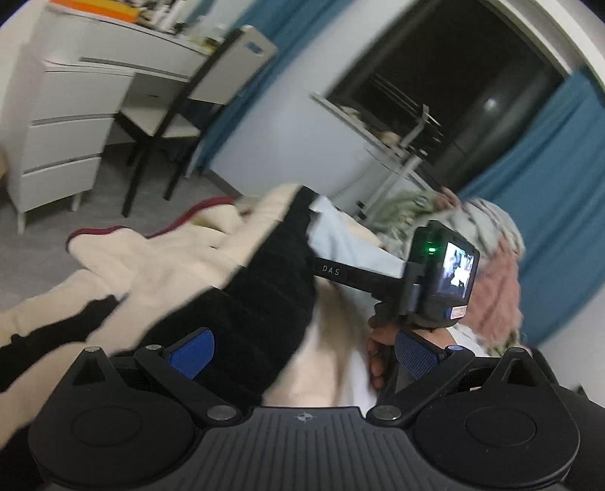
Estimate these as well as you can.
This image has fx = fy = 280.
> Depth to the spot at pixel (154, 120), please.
95.1 cm
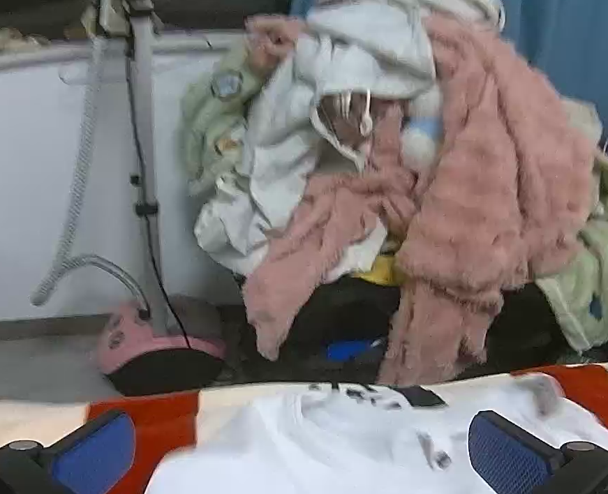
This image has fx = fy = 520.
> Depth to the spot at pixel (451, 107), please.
85.3 cm
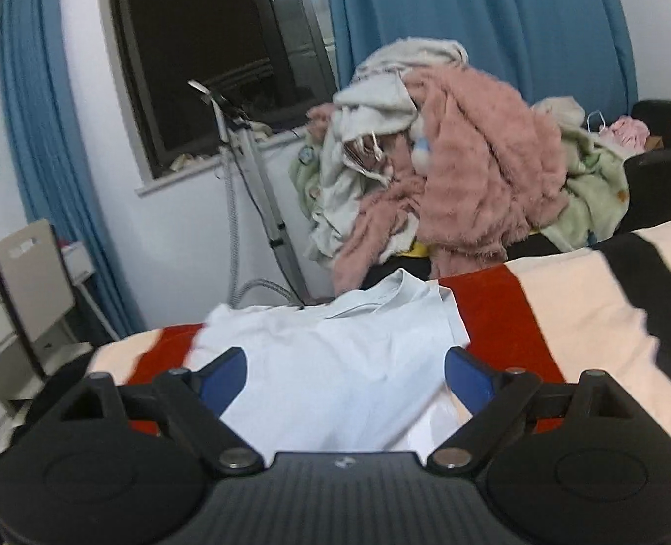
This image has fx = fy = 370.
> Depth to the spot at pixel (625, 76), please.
115.4 cm
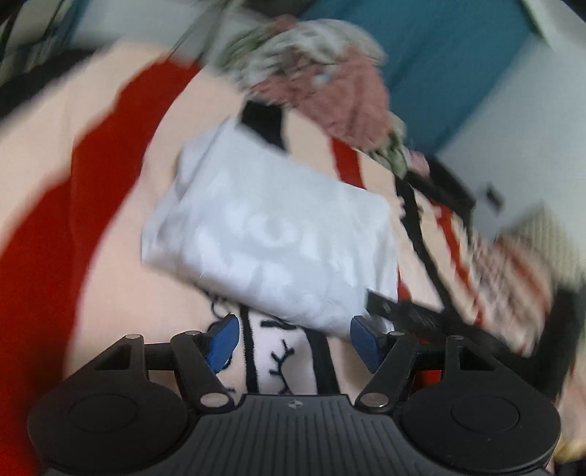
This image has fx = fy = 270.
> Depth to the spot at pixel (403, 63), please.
131.9 cm
